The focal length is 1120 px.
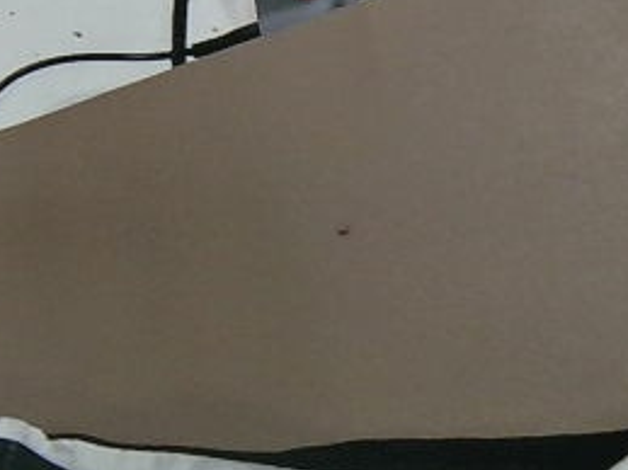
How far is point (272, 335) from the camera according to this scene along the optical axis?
33.3 cm

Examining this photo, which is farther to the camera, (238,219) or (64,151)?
(64,151)

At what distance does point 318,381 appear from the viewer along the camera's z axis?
0.323m

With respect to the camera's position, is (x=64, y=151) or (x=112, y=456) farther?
(x=64, y=151)

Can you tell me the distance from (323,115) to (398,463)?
0.382 ft

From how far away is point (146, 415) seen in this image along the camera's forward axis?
1.094 ft

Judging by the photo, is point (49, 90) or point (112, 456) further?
point (49, 90)

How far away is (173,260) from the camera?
1.155ft

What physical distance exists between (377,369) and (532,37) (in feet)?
0.381

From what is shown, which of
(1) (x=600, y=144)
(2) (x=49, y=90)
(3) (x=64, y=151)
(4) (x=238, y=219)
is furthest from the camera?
(2) (x=49, y=90)

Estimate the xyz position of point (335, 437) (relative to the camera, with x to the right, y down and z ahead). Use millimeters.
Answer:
(6, 57, 315)

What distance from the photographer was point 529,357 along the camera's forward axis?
30.9 cm

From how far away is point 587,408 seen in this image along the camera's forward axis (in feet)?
0.981

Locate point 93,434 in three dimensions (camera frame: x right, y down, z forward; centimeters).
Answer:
(-6.5, 5.9, 33.6)

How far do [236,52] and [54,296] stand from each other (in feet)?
0.326

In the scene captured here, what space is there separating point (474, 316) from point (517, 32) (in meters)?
0.095

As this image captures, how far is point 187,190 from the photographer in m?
0.361

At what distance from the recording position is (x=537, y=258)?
12.57 inches

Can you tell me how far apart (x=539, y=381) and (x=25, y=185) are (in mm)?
182

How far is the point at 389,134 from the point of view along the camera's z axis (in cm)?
34.9

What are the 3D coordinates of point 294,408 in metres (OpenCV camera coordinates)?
(-0.005, 0.050, 0.322)

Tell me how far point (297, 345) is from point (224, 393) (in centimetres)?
2.5

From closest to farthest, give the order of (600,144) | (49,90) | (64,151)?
(600,144), (64,151), (49,90)
